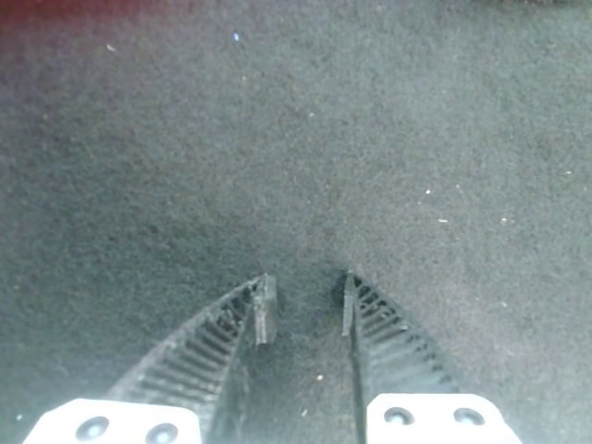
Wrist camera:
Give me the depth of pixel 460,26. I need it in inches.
5.6 in.
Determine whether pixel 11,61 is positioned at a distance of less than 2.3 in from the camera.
No.
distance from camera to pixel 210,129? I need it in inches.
5.2 in.
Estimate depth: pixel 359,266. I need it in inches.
5.3 in.
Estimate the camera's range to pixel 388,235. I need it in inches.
5.4 in.
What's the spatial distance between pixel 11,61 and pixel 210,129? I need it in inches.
2.4 in.
